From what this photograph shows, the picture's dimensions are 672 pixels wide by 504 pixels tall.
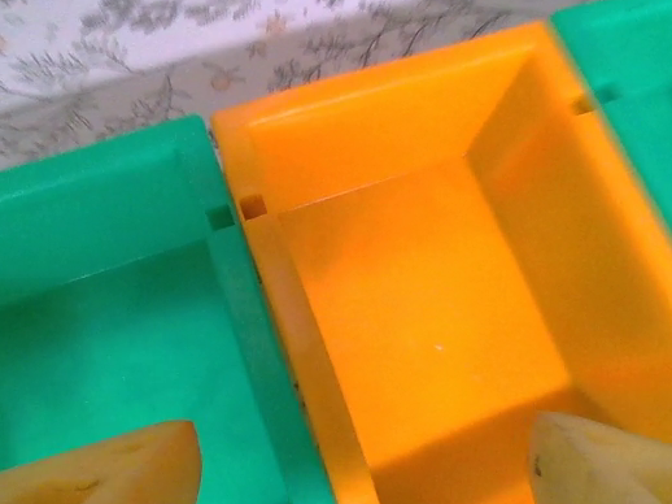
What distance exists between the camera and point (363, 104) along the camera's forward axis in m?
0.164

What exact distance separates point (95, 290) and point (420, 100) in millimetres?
150

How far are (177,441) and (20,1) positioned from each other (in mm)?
262

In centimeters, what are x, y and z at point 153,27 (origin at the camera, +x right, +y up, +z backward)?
(-9.0, 11.1, -25.4)

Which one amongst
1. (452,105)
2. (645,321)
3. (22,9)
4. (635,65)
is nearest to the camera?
(645,321)

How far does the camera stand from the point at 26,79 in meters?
0.242

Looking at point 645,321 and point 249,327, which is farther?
point 645,321

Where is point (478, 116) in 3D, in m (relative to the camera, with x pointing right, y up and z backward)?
(0.058, 0.055, -0.204)

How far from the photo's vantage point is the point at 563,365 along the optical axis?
213 mm

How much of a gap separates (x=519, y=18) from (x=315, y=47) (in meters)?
0.112

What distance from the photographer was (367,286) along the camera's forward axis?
218 millimetres

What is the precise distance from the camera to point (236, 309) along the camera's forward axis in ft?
0.456

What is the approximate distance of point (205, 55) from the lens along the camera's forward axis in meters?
0.251

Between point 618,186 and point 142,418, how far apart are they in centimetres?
19.2

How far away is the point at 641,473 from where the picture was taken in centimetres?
6.8

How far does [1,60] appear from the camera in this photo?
24.4 cm

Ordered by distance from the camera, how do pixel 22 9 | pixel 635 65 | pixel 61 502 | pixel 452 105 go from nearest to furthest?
pixel 61 502
pixel 452 105
pixel 635 65
pixel 22 9

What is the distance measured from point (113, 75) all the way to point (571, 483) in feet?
0.826

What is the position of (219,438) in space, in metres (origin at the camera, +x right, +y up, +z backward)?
(-0.046, -0.073, -0.199)

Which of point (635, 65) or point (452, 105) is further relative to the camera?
point (635, 65)

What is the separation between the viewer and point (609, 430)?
0.080m

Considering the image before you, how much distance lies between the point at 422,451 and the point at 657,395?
88 mm

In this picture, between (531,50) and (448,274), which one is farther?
(448,274)
